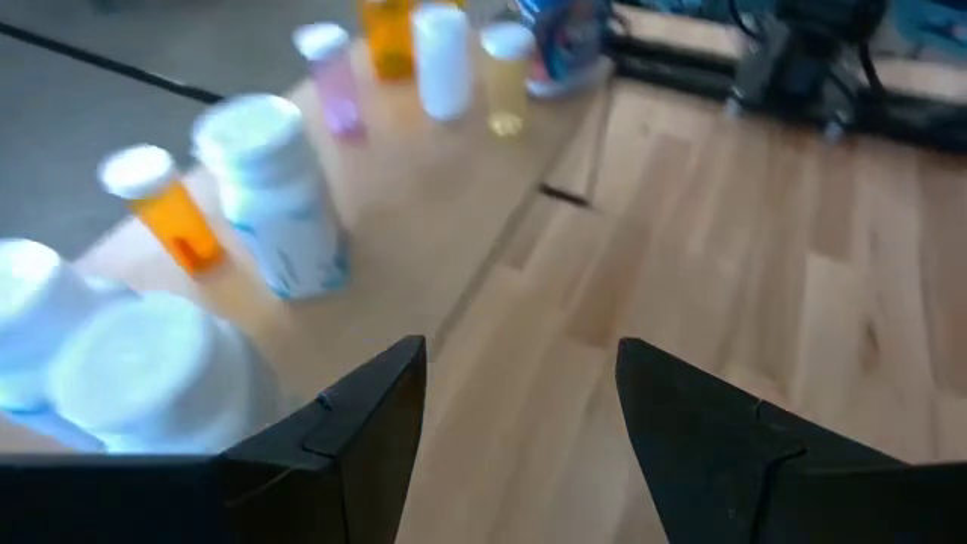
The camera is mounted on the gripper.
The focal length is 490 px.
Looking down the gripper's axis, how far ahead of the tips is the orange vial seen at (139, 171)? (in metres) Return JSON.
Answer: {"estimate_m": 0.113}
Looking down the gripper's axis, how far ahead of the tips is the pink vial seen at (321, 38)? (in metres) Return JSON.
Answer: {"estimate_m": 0.204}
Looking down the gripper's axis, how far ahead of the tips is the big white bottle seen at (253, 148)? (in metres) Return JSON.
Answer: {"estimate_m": 0.083}
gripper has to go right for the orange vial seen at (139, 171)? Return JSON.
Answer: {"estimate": false}
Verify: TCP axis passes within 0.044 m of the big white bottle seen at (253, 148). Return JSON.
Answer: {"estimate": false}
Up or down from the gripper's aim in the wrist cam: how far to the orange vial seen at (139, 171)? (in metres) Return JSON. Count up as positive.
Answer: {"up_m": 0.027}
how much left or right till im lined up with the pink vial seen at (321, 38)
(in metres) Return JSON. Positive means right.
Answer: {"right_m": -0.104}
